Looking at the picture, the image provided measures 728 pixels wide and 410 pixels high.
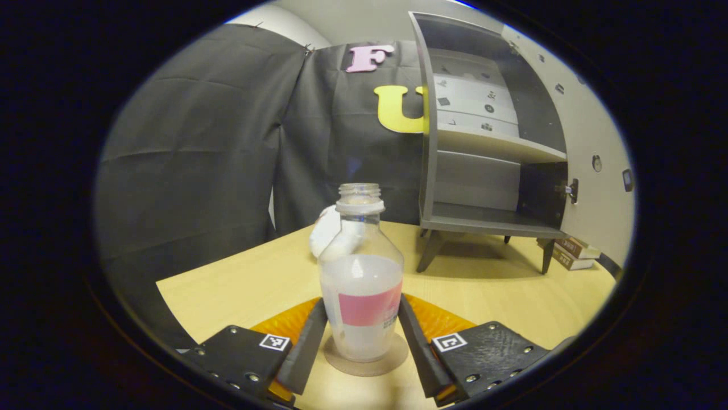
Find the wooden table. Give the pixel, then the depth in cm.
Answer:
(239, 285), 27.0 cm

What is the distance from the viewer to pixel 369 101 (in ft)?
2.552

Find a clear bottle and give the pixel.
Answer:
[361, 273]

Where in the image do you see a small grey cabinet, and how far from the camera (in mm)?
[483, 148], 388 mm

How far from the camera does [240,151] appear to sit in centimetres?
69.0

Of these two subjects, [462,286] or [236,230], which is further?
[236,230]

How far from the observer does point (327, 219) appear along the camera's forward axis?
44.5cm

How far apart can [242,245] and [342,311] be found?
0.902 metres

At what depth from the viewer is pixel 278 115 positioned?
0.829 meters

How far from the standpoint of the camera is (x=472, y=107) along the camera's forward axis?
0.498 m

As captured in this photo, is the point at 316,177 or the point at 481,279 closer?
the point at 481,279

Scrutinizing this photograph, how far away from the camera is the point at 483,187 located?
0.547 meters

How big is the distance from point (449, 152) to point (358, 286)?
1.951 feet

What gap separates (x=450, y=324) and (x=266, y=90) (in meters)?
1.171

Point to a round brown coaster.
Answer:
[367, 369]

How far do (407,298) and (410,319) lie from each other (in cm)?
3.4

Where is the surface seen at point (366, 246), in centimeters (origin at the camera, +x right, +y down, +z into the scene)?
(0.2, 2.9, 11.4)

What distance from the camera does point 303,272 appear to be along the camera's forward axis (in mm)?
364

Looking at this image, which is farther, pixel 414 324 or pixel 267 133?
pixel 267 133

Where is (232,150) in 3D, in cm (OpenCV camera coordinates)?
(-60.6, -29.9, 64.9)

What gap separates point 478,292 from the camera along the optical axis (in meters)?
0.266
